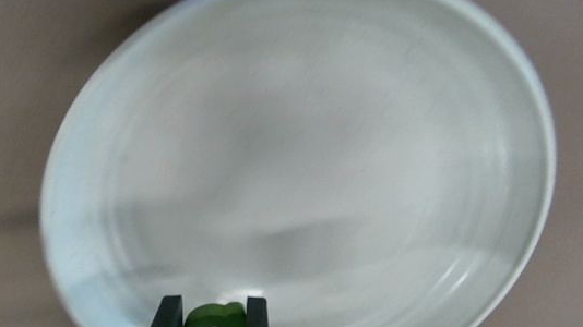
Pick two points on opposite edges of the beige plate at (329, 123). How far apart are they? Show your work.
Real size ≈ 18.6 cm
Opposite edges: (55, 137), (552, 190)
Apparent size = √((552 - 55)² + (190 - 137)²) = 500 px
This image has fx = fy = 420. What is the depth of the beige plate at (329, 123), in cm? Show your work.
Distance from the camera = focal length · real size / apparent size = 420 · 18.6 / 500 = 15.6 cm
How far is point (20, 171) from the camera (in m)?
0.171
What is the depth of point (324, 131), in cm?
17.0
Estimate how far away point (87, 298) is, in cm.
17.2
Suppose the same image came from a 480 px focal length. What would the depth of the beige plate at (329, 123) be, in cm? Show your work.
Distance from the camera = focal length · real size / apparent size = 480 · 18.6 / 500 = 17.9 cm
